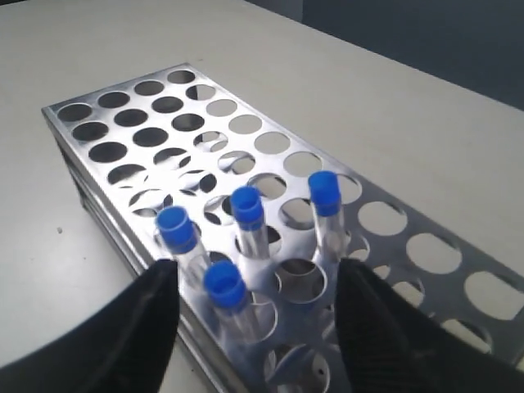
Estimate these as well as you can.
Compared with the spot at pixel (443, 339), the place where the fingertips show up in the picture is higher.
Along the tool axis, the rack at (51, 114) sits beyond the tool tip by 16 centimeters.
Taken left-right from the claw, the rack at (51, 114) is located 13 centimeters to the left.
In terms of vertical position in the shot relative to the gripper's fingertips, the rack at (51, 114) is further up.
